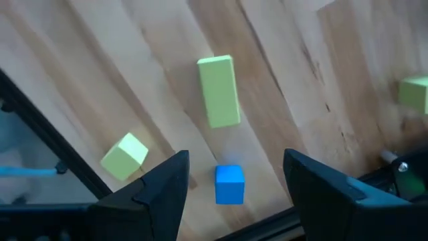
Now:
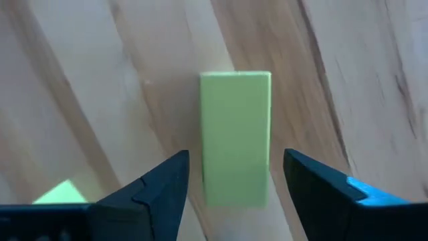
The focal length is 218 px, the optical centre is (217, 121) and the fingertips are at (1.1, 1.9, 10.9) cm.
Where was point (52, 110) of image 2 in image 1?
[115, 93]
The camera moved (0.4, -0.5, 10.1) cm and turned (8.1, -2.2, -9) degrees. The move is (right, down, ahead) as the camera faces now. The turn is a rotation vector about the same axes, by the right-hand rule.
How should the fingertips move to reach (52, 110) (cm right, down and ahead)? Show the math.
Match in image 1: (115, 93)
Lens distortion: small
Without the rotation = (115, 93) rotated by (-8.1, 2.2, 9) degrees = (129, 110)
Disparity in x = 129 − 52 = 77 px
Pixels from centre = 129 − 217 = -88 px
Depth = (focal length × move right − pixels from centre × move ahead) ÷ disparity = (218 × 0.4 − (-88) × 10.1) ÷ 77 = (87.2 − (-888.8)) ÷ 77 = 976 ÷ 77 = 12.7 cm
Right of the camera ≈ -9.8 cm
Down from the camera ≈ -0.6 cm
From the fingertips = (right, down, depth) − fingertips = (-9.8, -0.6, 12.7) − (1.1, 1.9, 10.9) = (-10.9, -2.5, 1.8) cm
Between the fingers? no
